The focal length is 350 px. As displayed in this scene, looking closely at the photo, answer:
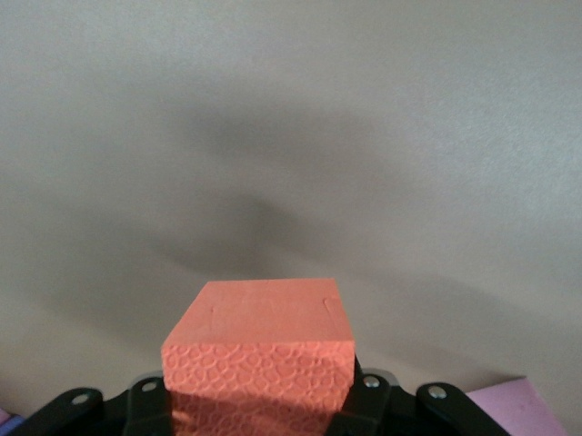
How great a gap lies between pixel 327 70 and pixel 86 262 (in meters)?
0.279

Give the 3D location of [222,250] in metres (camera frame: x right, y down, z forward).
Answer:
(-0.060, 0.026, 0.299)

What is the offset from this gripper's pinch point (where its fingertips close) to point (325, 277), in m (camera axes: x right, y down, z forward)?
(0.037, -0.013, 0.120)

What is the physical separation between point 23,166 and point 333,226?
292mm

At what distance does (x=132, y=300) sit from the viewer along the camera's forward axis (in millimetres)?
333

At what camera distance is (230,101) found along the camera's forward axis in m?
0.266

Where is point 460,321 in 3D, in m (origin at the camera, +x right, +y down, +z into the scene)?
(0.128, 0.078, 0.268)

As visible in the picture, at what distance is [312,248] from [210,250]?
89 millimetres

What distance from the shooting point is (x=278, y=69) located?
0.829ft

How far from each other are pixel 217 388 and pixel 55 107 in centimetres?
30.4

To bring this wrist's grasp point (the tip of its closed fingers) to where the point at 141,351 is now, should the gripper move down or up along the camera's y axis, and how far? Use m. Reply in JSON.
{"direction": "down", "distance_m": 0.071}

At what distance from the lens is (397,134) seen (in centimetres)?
24.5

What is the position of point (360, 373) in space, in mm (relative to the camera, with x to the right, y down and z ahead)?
(23, 52, 118)

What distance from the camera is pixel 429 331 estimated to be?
275 mm

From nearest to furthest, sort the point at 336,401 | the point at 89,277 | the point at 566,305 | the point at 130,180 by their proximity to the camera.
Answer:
the point at 336,401 → the point at 566,305 → the point at 130,180 → the point at 89,277

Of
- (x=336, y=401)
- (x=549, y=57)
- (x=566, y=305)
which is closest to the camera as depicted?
(x=336, y=401)

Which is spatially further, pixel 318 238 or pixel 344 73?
pixel 318 238

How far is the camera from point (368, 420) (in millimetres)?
89

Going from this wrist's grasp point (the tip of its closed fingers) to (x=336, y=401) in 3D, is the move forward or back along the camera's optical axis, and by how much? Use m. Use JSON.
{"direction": "back", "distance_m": 0.055}

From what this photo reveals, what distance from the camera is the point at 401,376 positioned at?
0.290m

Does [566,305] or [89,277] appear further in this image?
[89,277]

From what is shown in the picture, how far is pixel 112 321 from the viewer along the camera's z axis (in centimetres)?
34.5

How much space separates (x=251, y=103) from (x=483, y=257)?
0.669 ft

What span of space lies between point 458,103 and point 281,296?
180mm

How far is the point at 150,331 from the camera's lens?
33.8 cm

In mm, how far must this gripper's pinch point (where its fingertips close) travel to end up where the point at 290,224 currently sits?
129

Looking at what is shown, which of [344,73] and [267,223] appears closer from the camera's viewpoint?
[344,73]
